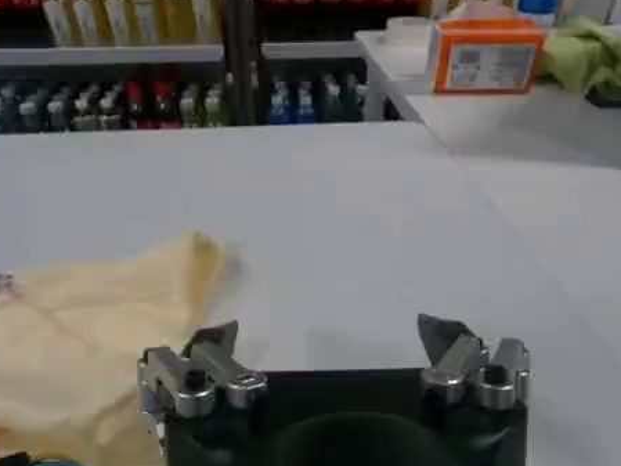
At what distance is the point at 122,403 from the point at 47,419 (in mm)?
37

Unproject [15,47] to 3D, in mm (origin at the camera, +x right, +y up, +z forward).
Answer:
(-747, 470, 1166)

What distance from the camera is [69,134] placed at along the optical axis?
0.550 m

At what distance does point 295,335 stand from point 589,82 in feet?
2.185

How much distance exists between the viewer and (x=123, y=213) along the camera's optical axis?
0.408m

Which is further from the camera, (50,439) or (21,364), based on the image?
(21,364)

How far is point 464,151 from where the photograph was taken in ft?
1.710

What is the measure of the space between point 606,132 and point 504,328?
16.49 inches

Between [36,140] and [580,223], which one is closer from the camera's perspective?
[580,223]

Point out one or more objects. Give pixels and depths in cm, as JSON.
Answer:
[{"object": "shirt", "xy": [51, 345], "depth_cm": 28.3}]

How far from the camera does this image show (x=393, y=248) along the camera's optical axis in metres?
0.368

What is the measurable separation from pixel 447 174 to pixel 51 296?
0.371m

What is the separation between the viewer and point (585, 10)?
4.104 ft

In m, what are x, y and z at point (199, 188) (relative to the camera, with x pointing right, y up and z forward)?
(-0.107, 0.043, 0.446)

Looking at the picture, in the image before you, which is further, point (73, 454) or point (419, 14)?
point (419, 14)

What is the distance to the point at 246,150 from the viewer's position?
51.7 cm

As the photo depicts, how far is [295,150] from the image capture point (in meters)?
0.518

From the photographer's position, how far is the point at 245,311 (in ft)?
1.009
